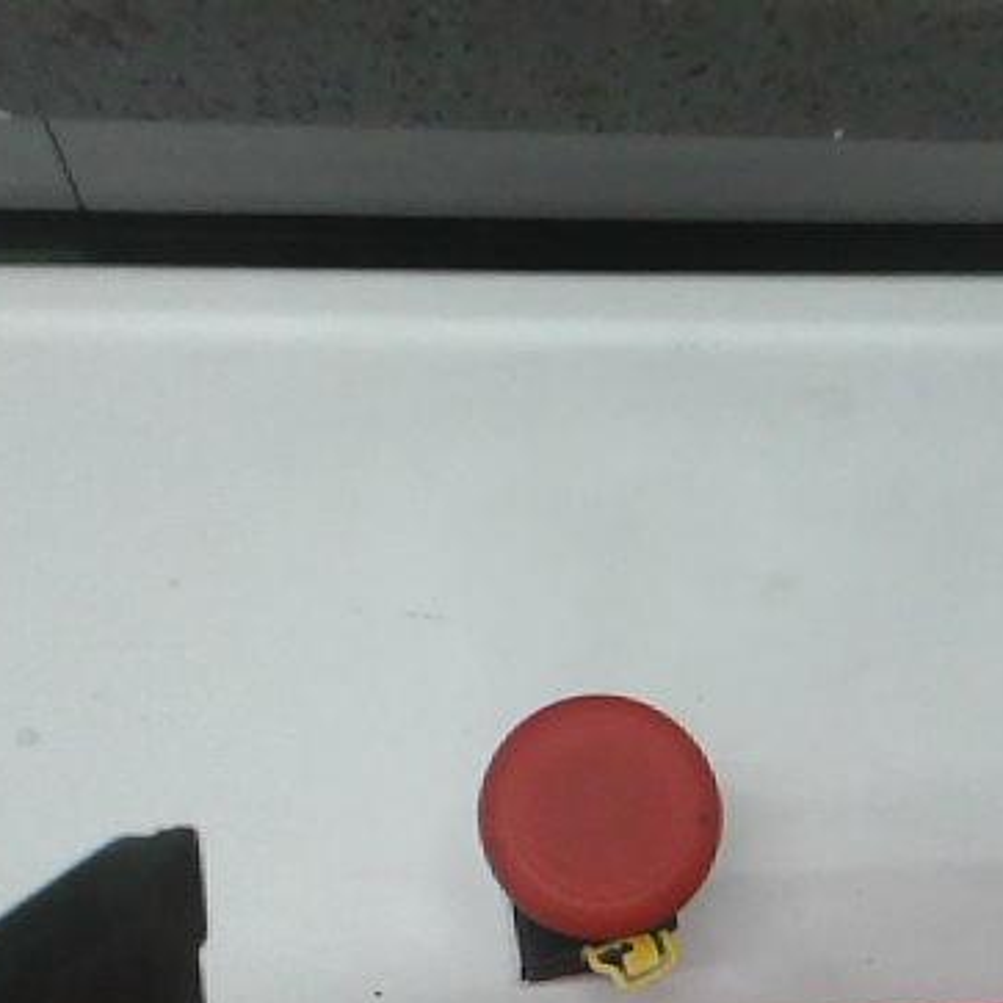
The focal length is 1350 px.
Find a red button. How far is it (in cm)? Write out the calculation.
Position in the image: (600, 799)
Endpoints: (602, 697), (602, 938)
Span in pixels = 938 - 697 = 241 px
True span ≈ 3.7 cm
Distance from the camera = focal length × true span / span in pixels = 1350 × 3.7 / 241 = 20.7 cm
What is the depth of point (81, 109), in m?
0.272
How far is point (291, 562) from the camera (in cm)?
30.1
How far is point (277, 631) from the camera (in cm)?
29.5
